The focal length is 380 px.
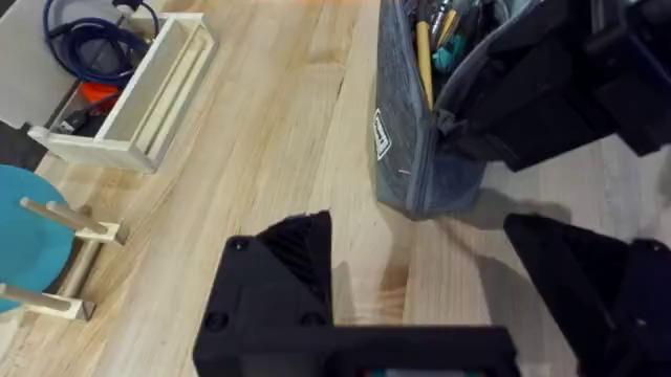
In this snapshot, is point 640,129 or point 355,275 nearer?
point 640,129

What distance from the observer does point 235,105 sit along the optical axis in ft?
1.320

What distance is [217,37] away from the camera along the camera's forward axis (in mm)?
461

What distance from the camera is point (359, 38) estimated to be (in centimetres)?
41.4

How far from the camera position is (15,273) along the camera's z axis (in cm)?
30.4

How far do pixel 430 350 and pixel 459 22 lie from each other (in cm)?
33.4

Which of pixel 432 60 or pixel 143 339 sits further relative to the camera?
pixel 432 60

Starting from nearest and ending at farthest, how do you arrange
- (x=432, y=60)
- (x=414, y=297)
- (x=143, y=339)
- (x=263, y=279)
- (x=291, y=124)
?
(x=263, y=279)
(x=414, y=297)
(x=143, y=339)
(x=432, y=60)
(x=291, y=124)

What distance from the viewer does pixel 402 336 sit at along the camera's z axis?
0.329ft

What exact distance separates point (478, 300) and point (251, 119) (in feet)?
0.874

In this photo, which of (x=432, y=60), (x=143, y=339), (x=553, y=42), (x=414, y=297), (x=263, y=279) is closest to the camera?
(x=263, y=279)

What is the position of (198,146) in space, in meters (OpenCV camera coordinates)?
(-0.135, -0.047, 0.385)

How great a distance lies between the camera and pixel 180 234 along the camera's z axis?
34.0 cm

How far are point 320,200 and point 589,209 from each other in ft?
0.679

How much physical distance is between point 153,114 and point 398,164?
0.272 metres

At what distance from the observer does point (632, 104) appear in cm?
14.6

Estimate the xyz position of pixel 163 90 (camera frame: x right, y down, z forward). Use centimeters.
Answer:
(-18.1, -10.9, 40.8)

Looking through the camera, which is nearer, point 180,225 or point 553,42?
point 553,42

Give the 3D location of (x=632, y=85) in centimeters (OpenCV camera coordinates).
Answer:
(11.2, -4.0, 14.2)

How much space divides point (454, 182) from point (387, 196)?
5.3 cm

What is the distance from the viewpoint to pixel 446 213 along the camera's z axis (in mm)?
302

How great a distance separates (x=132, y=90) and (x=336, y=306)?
0.957 ft

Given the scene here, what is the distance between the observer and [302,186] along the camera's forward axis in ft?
1.113
